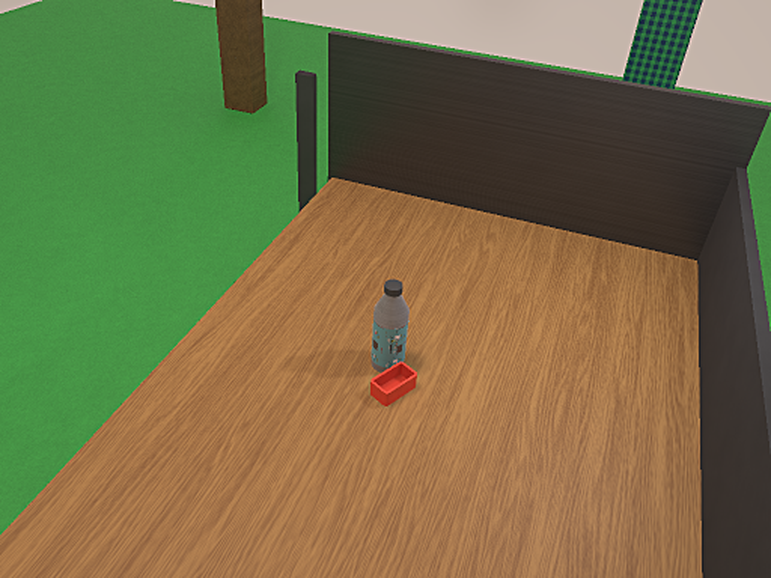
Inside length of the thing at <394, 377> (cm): 6
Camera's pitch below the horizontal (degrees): 37
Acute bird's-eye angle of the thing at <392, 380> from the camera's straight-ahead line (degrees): 45
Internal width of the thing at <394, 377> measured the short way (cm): 3
